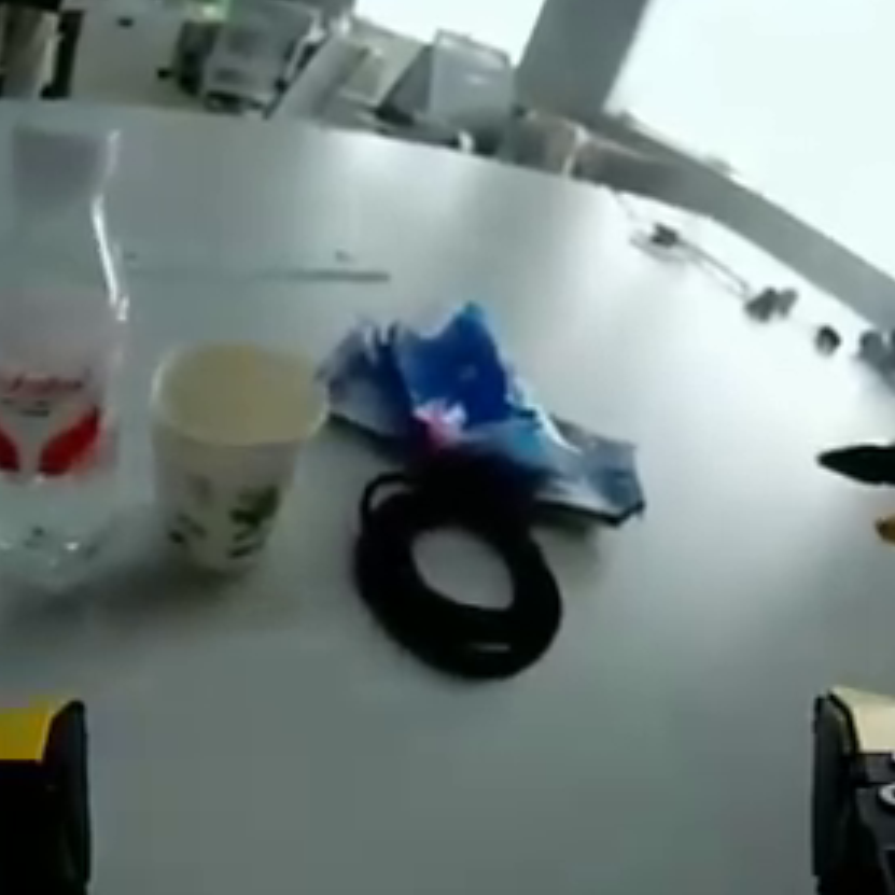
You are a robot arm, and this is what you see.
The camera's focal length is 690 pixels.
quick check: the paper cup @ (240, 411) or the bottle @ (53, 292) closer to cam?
The bottle.

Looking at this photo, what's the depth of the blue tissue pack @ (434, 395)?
Approx. 42.1 cm.

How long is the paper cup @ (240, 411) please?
Approx. 9.6 cm.

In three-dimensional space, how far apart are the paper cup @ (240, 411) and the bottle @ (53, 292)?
Approx. 12.4 cm.

